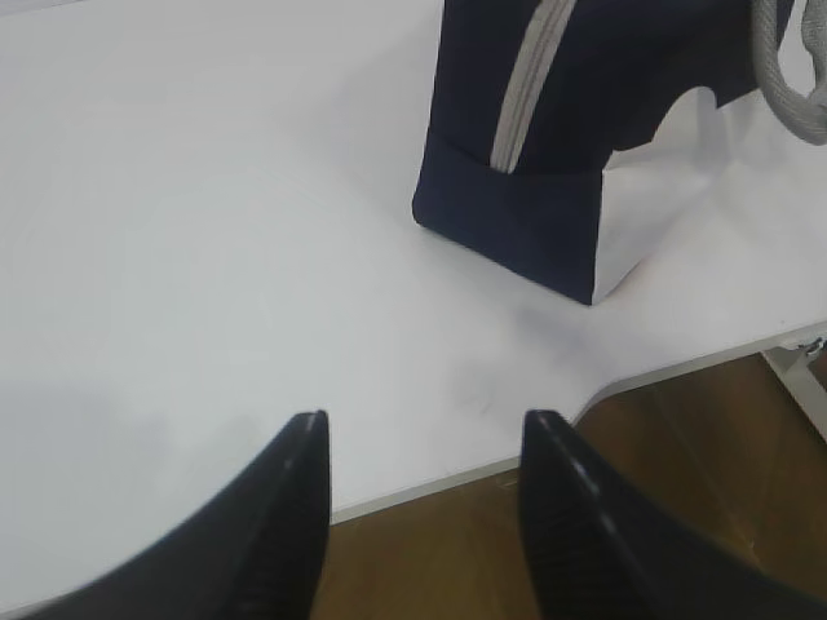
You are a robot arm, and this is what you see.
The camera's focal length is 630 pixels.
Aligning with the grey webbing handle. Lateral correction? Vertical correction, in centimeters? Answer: right: 18.7, then up: 4.0
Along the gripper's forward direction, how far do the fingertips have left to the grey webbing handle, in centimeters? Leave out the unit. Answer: 22.5
